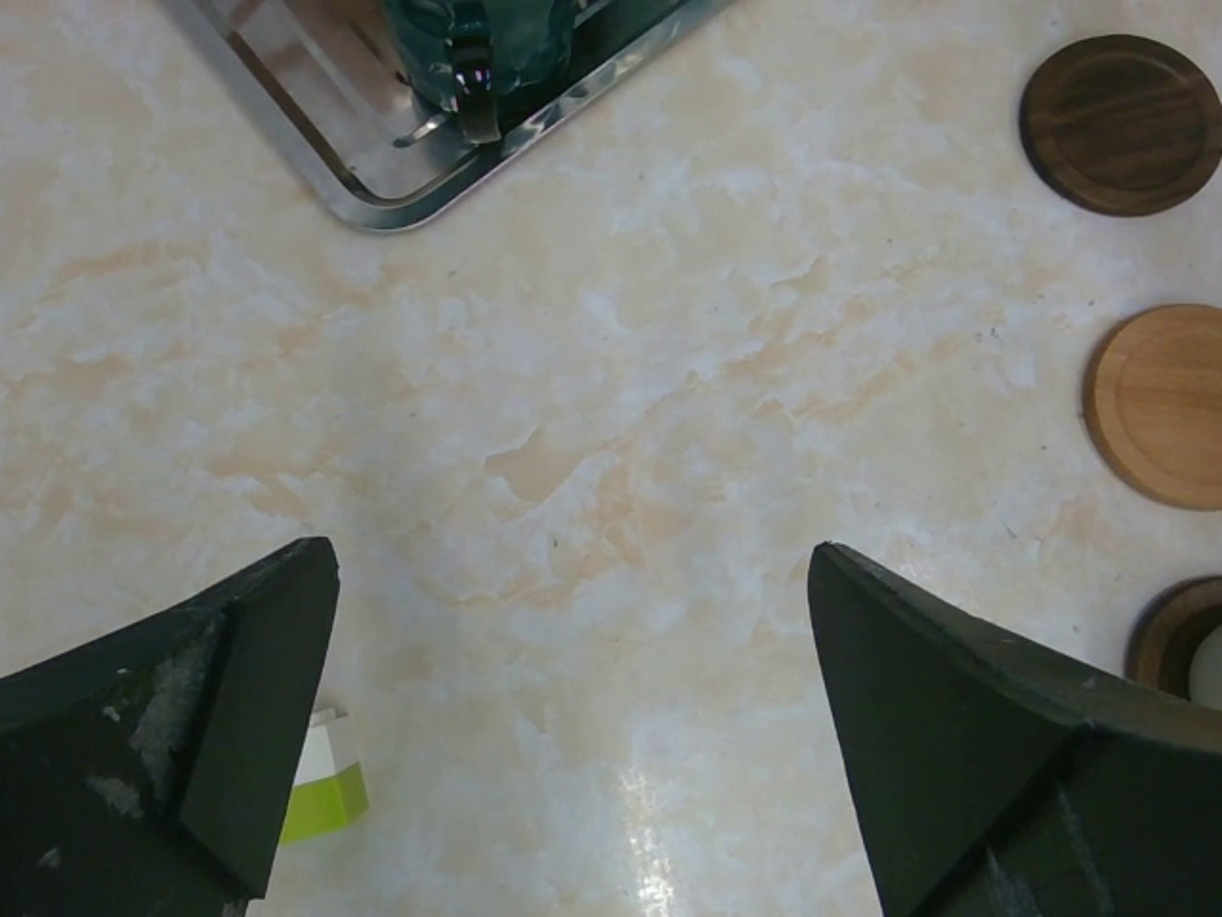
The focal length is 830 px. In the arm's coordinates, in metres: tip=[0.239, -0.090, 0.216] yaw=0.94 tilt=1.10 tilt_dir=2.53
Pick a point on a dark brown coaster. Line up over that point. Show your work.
Dark brown coaster: pixel (1121, 119)
Spot straight below the gripper: (580, 616)
Gap right in the picture ≈ 0.248 m
Gap up in the picture ≈ 0.223 m
Picture right, in the arm's axes = (cos(yaw), sin(yaw)) = (cos(0.94), sin(0.94)) = (0.590, 0.808)
Picture up, in the arm's axes = (-sin(yaw), cos(yaw)) = (-0.808, 0.590)
Move = gap right · picture right + gap up · picture up = 0.248 · (0.590, 0.808) + 0.223 · (-0.808, 0.590) = (-0.034, 0.332) m
Goal = tip + move = (0.239, -0.090) + (-0.034, 0.332) = (0.205, 0.242) m
Length of the move = √((-0.034)² + 0.332²) = 0.334 m
Already lined up (within 0.02 m)? 0.334 ≥ 0.02, so no
